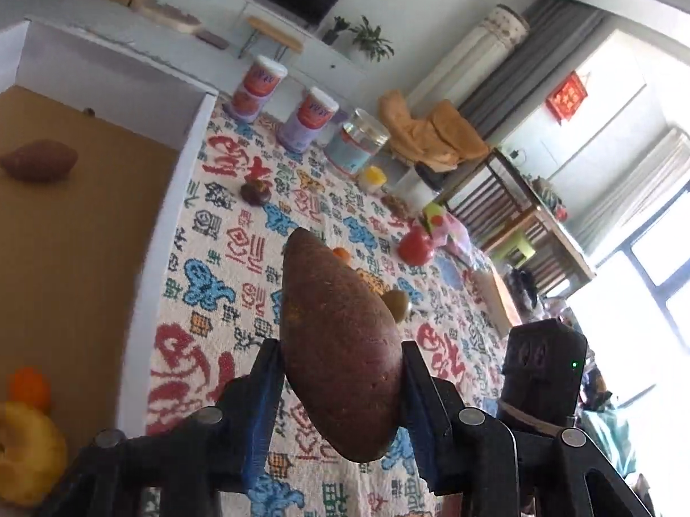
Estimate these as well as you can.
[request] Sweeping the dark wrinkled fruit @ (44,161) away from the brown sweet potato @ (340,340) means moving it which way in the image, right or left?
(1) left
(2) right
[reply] (1)
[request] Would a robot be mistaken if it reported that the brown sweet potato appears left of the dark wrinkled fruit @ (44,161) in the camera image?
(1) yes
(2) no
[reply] (1)
